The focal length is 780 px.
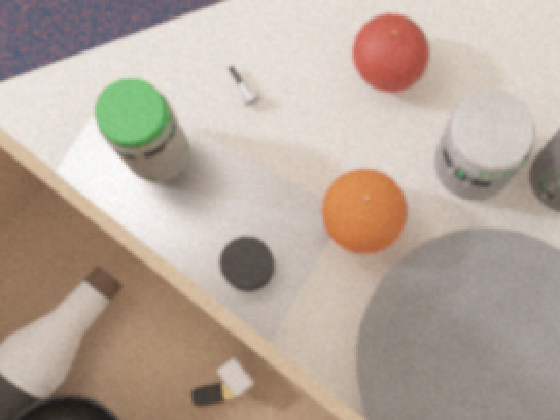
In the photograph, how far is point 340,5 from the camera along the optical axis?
2.718 ft

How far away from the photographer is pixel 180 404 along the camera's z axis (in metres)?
0.738

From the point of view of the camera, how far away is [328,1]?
83.0cm

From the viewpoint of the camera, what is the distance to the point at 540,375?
72.2 cm

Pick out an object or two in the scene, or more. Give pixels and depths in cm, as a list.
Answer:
- plate (488,363): 72.8 cm
- jar (484,145): 67.2 cm
- bottle (13,388): 69.3 cm
